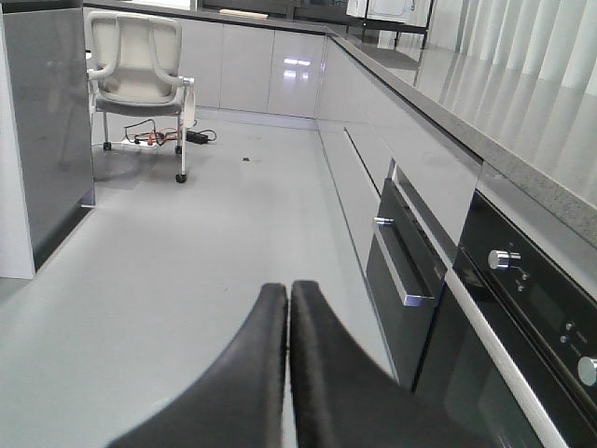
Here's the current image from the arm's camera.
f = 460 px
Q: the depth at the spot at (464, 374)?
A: 87.6 cm
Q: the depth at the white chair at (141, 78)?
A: 237.5 cm
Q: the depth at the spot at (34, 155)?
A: 160.6 cm
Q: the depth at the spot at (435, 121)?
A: 111.8 cm
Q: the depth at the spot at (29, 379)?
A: 125.4 cm
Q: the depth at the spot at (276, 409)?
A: 6.7 cm
